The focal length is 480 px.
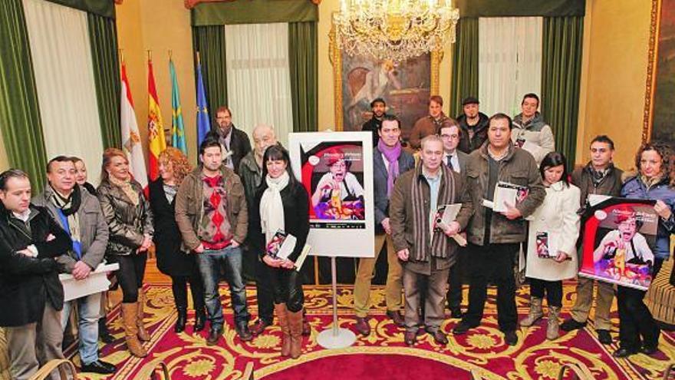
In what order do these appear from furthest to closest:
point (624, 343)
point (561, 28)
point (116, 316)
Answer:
point (561, 28) > point (116, 316) > point (624, 343)

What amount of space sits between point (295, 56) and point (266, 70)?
0.49 meters

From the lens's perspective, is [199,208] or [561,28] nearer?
[199,208]

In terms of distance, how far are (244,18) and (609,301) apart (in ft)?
18.6

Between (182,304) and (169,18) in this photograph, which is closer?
(182,304)

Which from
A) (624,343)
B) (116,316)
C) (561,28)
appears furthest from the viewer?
(561,28)

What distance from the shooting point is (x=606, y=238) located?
3.50 m

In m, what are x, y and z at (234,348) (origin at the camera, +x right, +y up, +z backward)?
(-0.82, -1.26, -3.86)

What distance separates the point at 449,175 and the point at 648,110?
3.00 m

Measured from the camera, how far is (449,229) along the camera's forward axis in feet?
11.6

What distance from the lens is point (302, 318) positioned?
3.82m

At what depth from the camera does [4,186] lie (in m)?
2.82

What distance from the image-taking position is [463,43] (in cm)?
671

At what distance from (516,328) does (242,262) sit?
2324 mm

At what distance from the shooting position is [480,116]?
5449 millimetres

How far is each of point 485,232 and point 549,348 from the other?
1022 millimetres

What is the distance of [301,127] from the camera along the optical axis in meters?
7.09

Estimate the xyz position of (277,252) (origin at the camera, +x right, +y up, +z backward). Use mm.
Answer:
(-431, -450, -3473)

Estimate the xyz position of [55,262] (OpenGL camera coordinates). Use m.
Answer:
(-1.75, -0.45, -3.01)

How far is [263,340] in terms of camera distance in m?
3.97

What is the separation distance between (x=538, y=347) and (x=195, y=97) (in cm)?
569

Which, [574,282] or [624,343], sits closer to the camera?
[624,343]

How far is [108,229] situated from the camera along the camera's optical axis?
347cm
